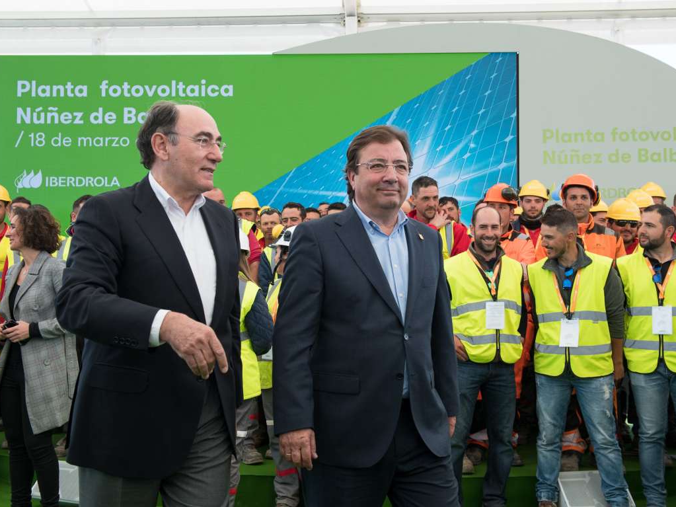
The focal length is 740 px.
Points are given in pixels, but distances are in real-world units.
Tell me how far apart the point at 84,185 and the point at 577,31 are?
867 centimetres

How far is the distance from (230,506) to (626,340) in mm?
3114

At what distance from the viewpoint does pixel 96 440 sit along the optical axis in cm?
248

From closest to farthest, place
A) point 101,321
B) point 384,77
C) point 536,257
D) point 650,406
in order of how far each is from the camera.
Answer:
point 101,321, point 650,406, point 536,257, point 384,77

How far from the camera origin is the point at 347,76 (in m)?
11.3

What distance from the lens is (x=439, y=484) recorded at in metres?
2.81

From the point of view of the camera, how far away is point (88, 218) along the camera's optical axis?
2.48 meters

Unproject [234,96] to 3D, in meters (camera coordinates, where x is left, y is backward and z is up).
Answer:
(1.58, -11.28, 2.39)

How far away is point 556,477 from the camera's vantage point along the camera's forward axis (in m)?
5.44

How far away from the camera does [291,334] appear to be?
2771 millimetres

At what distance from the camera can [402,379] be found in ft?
9.19

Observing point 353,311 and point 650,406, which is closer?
point 353,311

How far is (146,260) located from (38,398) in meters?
2.99

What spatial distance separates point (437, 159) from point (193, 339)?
30.3 feet

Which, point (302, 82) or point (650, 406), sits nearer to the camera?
point (650, 406)

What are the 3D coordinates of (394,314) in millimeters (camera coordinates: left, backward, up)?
(-215, -2824, -233)

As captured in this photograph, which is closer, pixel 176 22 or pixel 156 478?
pixel 156 478

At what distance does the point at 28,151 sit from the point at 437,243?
382 inches

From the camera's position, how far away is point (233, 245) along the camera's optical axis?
9.23 feet

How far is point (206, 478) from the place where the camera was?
2606 mm

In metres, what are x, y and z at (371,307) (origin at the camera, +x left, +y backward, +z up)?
(-0.13, -2.82, -0.21)

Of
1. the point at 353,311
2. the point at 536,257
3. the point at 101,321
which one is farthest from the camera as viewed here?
the point at 536,257

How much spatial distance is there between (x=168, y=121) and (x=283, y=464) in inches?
139
